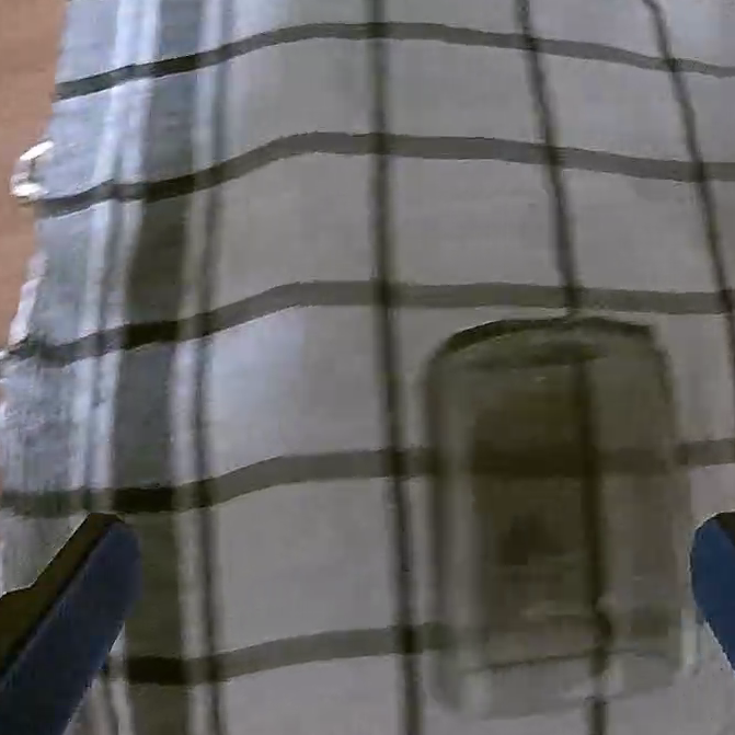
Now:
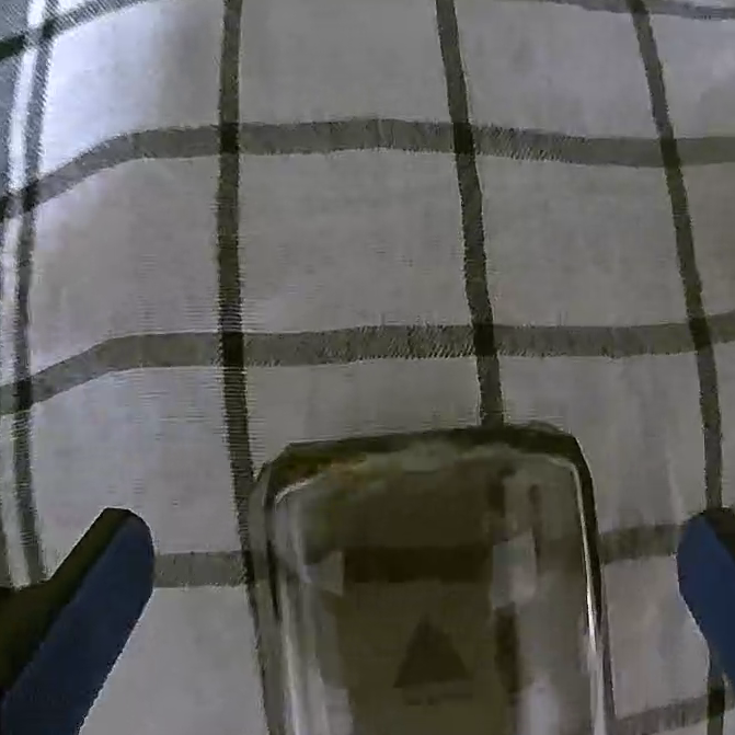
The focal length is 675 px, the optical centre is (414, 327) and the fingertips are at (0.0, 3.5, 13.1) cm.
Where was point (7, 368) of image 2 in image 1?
[188, 305]
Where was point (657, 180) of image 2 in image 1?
[693, 191]
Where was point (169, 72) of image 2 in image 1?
[330, 92]
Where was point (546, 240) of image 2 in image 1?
[613, 229]
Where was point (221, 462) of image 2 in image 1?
[374, 380]
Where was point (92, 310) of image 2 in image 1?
[269, 261]
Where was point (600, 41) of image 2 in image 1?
[649, 90]
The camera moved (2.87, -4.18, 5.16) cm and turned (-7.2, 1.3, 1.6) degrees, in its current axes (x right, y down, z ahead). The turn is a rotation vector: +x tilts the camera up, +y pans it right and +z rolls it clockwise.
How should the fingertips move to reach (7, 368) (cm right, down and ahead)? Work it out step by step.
Same point in image 1: (188, 305)
Lens distortion: too large to triangulate
Depth ~ 15.2 cm
Right of the camera ~ -10.6 cm
Down from the camera ~ 1.1 cm
From the fingertips = (right, down, depth) - fingertips = (-10.6, 1.1, 15.2) - (0.0, 3.5, 13.1) = (-10.6, -2.4, 2.1) cm
Between the fingers? no
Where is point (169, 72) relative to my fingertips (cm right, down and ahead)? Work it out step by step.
Same point in image 1: (330, 92)
Lens distortion: too large to triangulate
Depth ~ 16.6 cm
Right of the camera ~ -6.7 cm
Down from the camera ~ -6.9 cm
From the fingertips = (right, down, depth) - fingertips = (-6.7, -6.9, 16.6) - (0.0, 3.5, 13.1) = (-6.7, -10.4, 3.5) cm
Between the fingers? no
